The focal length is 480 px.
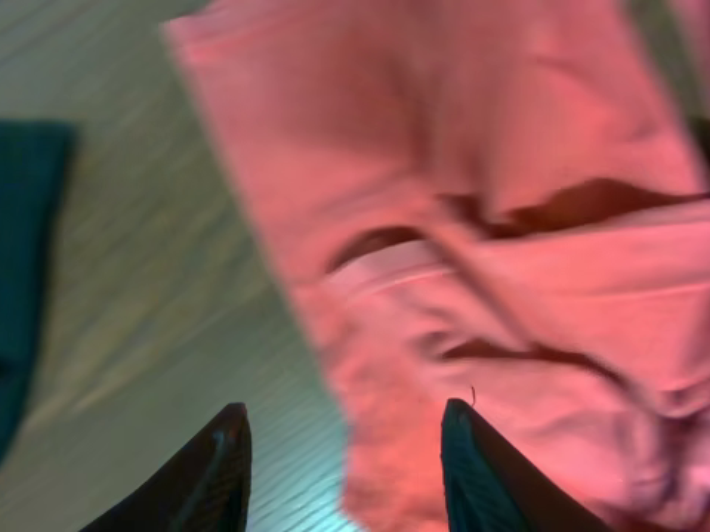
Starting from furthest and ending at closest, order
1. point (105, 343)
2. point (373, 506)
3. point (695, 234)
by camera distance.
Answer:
1. point (105, 343)
2. point (373, 506)
3. point (695, 234)

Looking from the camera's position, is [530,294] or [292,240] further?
[292,240]

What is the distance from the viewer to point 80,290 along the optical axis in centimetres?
25.7

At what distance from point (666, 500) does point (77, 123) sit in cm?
33.7

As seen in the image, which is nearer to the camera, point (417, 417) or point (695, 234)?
point (695, 234)

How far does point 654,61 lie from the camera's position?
219 millimetres

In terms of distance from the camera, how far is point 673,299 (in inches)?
7.48

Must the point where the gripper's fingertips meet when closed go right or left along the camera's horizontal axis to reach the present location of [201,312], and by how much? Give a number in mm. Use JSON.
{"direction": "left", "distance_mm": 77}

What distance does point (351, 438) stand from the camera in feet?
0.774

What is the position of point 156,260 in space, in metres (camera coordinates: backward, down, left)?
(-0.251, -0.003, 0.106)

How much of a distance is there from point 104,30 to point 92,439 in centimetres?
22.3

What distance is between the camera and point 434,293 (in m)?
0.214

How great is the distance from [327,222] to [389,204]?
32 mm

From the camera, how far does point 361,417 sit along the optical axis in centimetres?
23.2

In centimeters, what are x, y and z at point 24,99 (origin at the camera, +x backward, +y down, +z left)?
(-26.2, -9.4, 18.6)

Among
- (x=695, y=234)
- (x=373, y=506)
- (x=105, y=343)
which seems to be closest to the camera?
(x=695, y=234)

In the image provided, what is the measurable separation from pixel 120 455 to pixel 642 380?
0.838ft

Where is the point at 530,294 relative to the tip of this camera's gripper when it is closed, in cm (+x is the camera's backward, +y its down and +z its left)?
(-10.6, -2.2, -7.5)

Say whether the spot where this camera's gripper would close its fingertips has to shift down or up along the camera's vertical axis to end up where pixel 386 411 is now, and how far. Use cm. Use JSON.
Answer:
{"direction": "down", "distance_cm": 3.5}

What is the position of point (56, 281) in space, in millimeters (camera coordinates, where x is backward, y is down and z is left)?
(-259, 9, 164)

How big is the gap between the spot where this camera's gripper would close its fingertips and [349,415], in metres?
0.146

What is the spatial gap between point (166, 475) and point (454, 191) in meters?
0.174

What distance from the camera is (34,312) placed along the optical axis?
0.261 m

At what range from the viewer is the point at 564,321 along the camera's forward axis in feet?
0.656

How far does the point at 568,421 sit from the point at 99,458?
0.238 metres

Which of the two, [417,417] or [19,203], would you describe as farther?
[19,203]

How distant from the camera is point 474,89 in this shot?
8.19 inches
